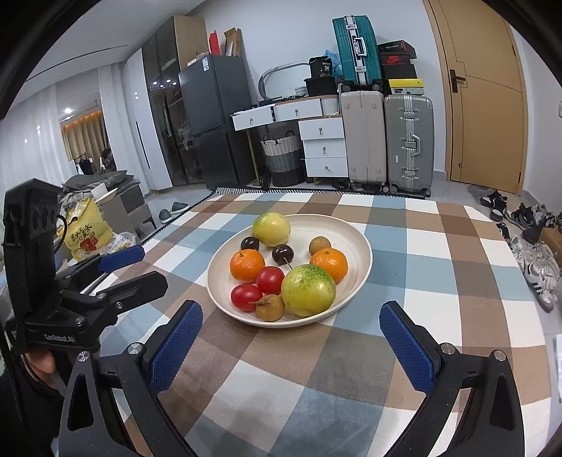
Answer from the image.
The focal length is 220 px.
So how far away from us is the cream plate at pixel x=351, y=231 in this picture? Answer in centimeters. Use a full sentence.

From the lens, the cream plate at pixel x=351, y=231 is about 29.8 centimeters away.

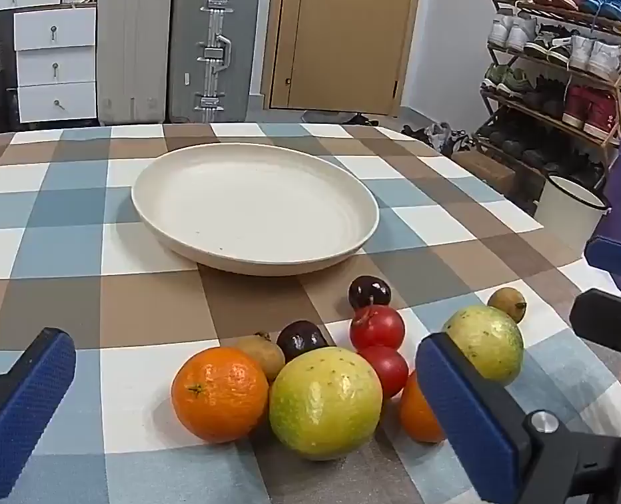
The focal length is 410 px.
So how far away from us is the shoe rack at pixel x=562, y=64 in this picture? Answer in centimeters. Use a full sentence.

From the lens, the shoe rack at pixel x=562, y=64 is about 136.3 centimeters away.

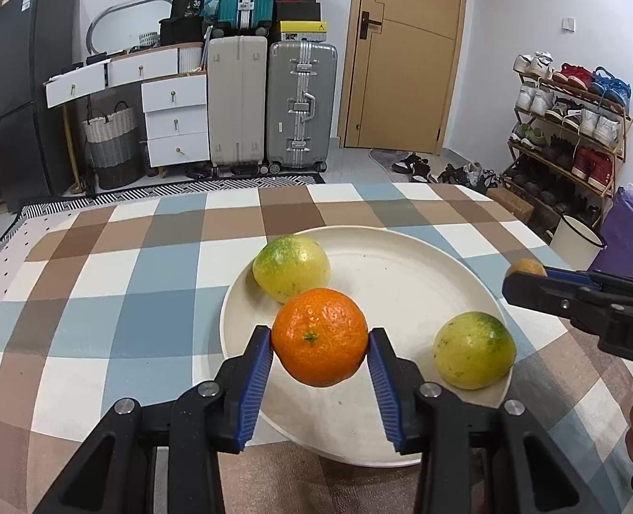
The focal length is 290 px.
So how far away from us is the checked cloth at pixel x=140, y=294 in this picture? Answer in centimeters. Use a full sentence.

From the lens, the checked cloth at pixel x=140, y=294 is about 24.1 centimeters away.

